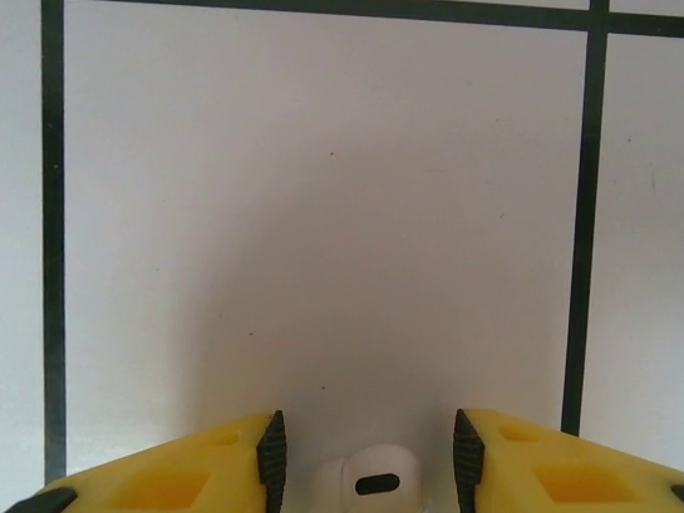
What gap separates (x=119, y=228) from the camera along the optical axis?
0.092m

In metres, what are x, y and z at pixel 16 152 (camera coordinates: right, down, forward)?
(-0.058, -0.019, 0.090)

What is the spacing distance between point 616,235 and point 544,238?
0.015 metres

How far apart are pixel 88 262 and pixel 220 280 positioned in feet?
0.079

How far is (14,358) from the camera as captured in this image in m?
0.093

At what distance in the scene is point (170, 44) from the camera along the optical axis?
8.9cm

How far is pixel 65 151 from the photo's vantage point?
0.296 feet

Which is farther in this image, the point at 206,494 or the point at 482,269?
the point at 482,269

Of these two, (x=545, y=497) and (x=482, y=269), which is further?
(x=482, y=269)

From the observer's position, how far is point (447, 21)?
0.090 meters

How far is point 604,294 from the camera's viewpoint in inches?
3.76

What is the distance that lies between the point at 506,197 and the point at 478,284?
0.68 inches

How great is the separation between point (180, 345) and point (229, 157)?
36 millimetres

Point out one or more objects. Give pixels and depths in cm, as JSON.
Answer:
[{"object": "tiled floor", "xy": [321, 200], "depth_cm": 9.2}]

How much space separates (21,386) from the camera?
93mm

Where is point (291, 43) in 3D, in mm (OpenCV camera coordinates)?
(-9, -39, 90)

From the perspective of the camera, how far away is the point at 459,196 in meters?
0.093
